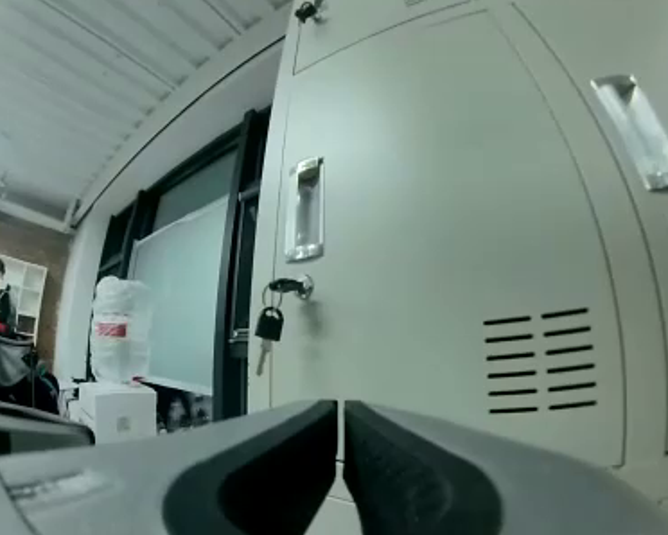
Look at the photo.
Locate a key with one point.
(268,324)

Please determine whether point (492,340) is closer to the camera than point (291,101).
yes

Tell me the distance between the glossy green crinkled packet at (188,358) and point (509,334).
The camera can't see the glossy green crinkled packet from here.

